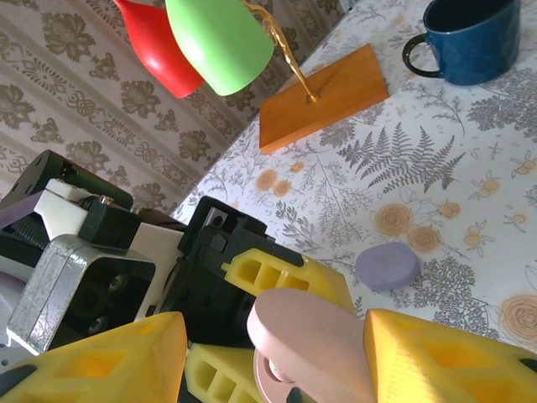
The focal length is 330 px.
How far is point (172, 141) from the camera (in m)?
0.644
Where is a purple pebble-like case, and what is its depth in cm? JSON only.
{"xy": [386, 265], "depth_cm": 31.4}
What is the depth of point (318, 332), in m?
0.097
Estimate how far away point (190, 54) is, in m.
0.325
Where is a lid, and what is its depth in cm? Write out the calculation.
Position in the image: (315, 341)
Opposite edges: (251, 314), (369, 375)
Apparent span = sqrt((369 - 251)^2 + (375 - 314)^2) = 133 px
Physical span: about 3.6 cm
Distance = focal length * physical span / apparent span = 330 * 3.6 / 133 = 8.9 cm
